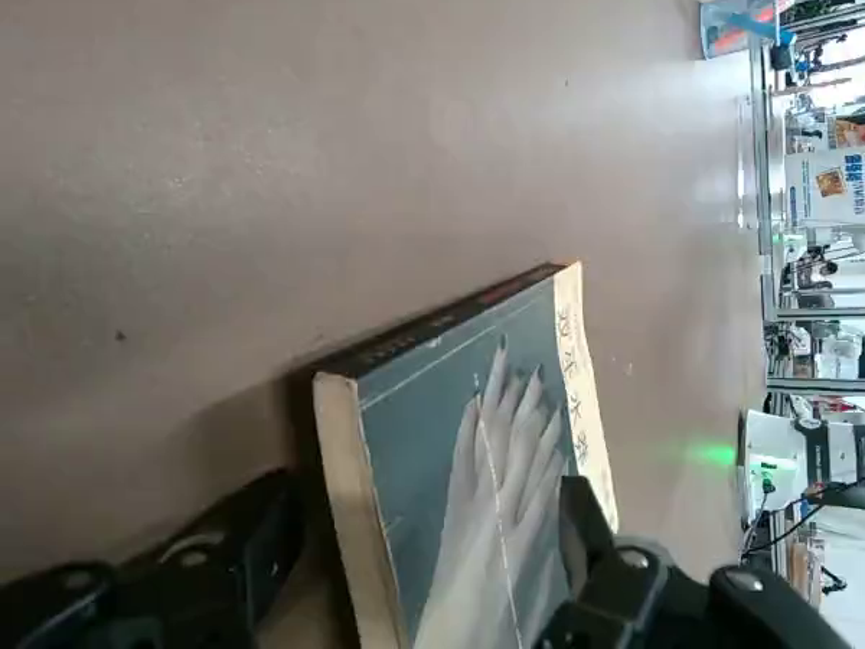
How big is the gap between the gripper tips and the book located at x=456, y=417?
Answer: 2.8 centimeters
